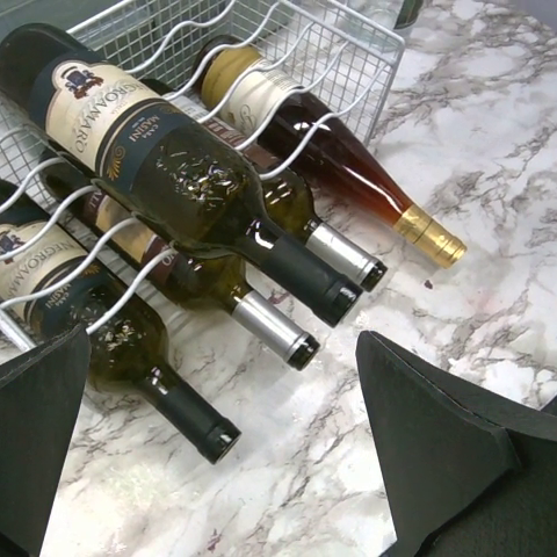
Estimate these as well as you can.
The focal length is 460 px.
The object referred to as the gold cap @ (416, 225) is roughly 2.5 in long.
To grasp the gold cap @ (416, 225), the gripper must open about 1.1 in.
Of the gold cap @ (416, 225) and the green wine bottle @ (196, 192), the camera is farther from the gold cap.
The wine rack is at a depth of 16.4 in.
